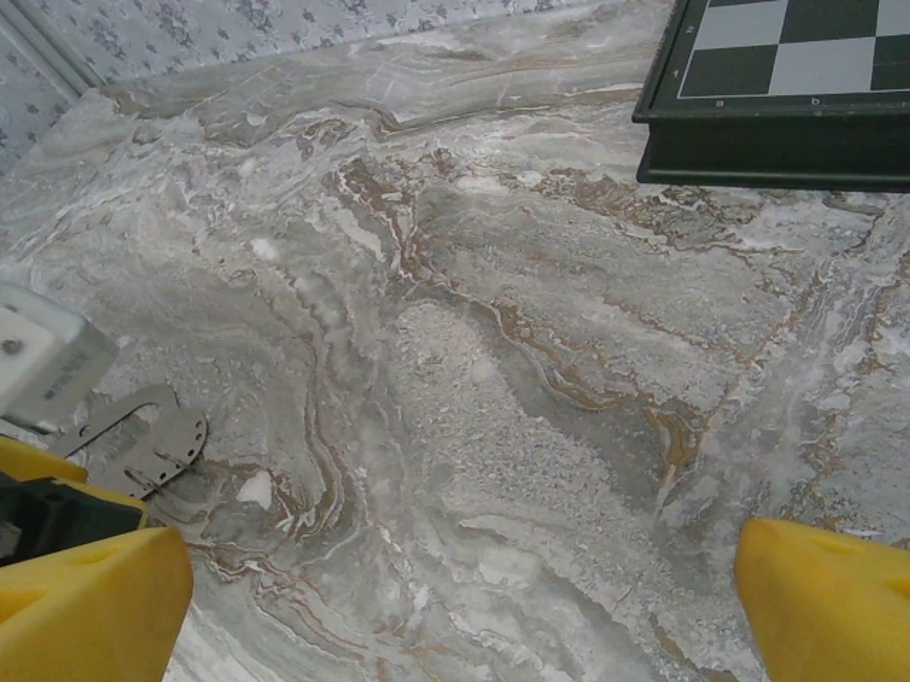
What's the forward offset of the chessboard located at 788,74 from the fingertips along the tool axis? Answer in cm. approximately 22.2 centimetres
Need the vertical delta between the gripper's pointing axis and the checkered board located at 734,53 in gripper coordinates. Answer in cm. up 8.6 centimetres
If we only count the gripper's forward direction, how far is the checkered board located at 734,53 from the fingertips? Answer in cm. approximately 25.0 centimetres
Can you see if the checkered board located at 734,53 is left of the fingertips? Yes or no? no
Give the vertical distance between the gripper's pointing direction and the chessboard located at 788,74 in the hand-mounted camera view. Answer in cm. up 7.6 centimetres
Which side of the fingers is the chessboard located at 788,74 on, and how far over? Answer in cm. right 15.8 centimetres
